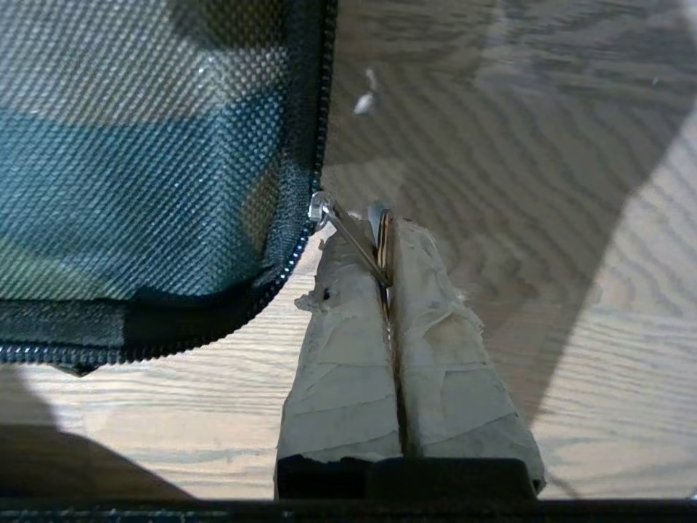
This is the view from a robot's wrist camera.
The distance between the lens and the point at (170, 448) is 37.3 centimetres.
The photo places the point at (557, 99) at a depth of 24.9 centimetres.
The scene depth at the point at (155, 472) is 38.4 centimetres.
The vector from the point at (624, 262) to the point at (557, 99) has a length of 12.6 centimetres.
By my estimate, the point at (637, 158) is 26.8 centimetres from the camera.
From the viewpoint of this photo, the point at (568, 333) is 34.4 centimetres away.
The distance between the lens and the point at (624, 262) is 30.7 centimetres.
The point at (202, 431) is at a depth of 36.8 centimetres.
